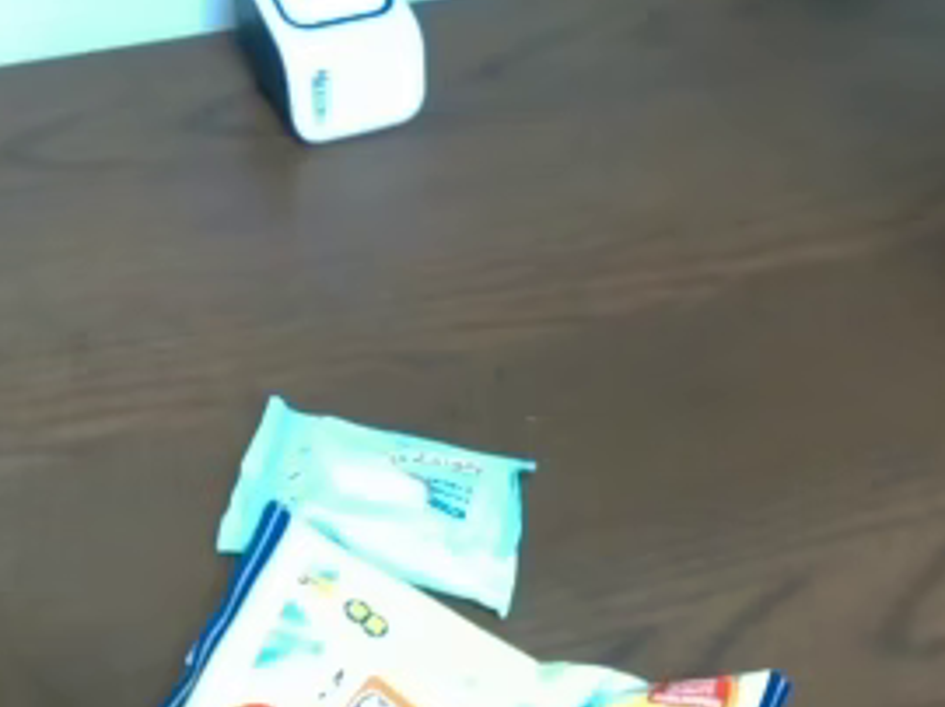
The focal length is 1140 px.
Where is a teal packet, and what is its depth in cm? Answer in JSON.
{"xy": [411, 498], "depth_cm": 51.2}
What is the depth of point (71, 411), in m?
0.54
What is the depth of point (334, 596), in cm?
45.1
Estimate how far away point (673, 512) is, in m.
0.52
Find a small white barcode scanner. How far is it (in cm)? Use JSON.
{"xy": [327, 19], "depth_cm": 65.0}
